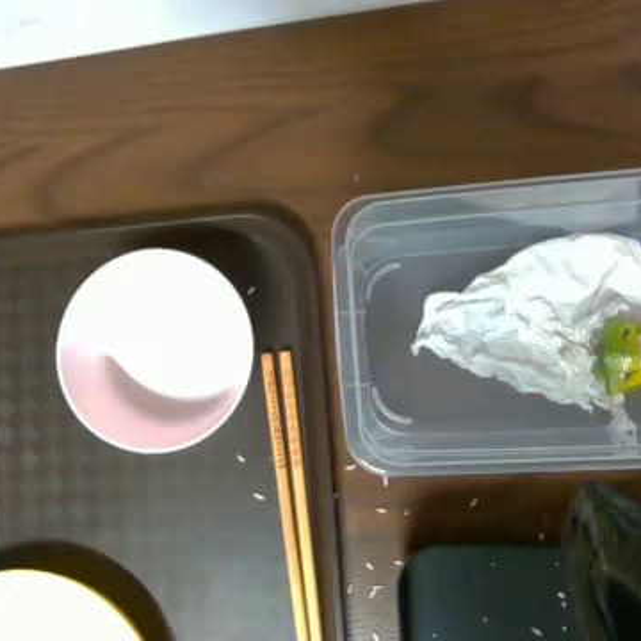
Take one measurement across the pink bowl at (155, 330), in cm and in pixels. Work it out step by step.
Physical size: about 12.3 cm
Edges: (155, 250), (155, 453)
Size in pixels = 453 - 250 = 203 px
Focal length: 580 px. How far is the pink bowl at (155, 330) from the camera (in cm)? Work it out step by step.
Distance from the camera = focal length * physical size / size in pixels = 580 * 12.3 / 203 = 35.1 cm
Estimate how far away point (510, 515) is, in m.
0.347
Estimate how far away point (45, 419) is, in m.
0.392
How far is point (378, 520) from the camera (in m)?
0.357
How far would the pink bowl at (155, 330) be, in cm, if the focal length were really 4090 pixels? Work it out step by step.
Distance from the camera = focal length * physical size / size in pixels = 4090 * 12.3 / 203 = 247.8 cm
